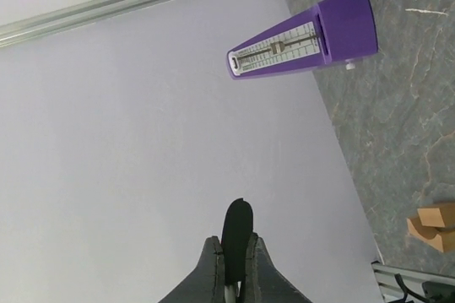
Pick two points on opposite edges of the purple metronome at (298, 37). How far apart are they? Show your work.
Actual size: about 18.3 cm
Edge pixels: (241, 44), (375, 29)
Apparent size = sqrt((375 - 241)^2 + (44 - 29)^2) = 135 px
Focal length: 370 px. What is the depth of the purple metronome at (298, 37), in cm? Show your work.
Depth = focal length * actual size / apparent size = 370 * 18.3 / 135 = 50.2 cm
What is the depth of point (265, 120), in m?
0.798
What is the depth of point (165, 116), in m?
0.795
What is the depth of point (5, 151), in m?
0.778
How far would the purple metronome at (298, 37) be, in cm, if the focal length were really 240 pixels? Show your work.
Depth = focal length * actual size / apparent size = 240 * 18.3 / 135 = 32.5 cm
